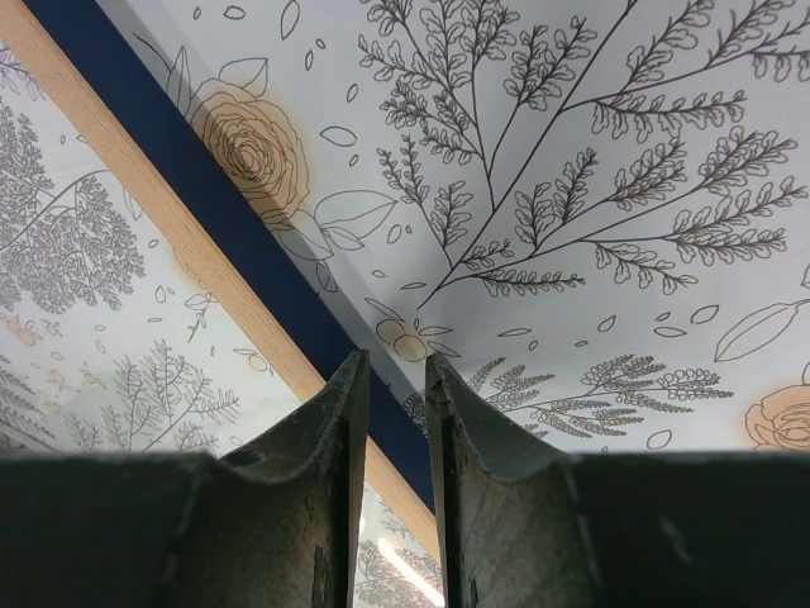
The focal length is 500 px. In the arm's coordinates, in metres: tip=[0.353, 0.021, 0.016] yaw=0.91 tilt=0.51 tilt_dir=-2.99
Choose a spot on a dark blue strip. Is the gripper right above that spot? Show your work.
Dark blue strip: at (77, 24)
Going straight down, the gripper lands at: (403, 352)
Gap right in the image ~ -0.084 m
Gap up in the image ~ 0.090 m
Image right, in the arm's axes = (cos(yaw), sin(yaw)) = (cos(0.91), sin(0.91)) = (0.614, 0.790)
Image up, in the arm's axes = (-sin(yaw), cos(yaw)) = (-0.790, 0.614)
Move = gap right * image right + gap up * image up = -0.084 * (0.614, 0.790) + 0.090 * (-0.790, 0.614) = (-0.123, -0.011) m
Goal = tip + move = (0.353, 0.021) + (-0.123, -0.011) = (0.230, 0.010) m
Length of the move = sqrt((-0.123)**2 + (-0.011)**2) = 0.123 m
Lined up (within 0.02 m)? 0.123 >= 0.02, so no
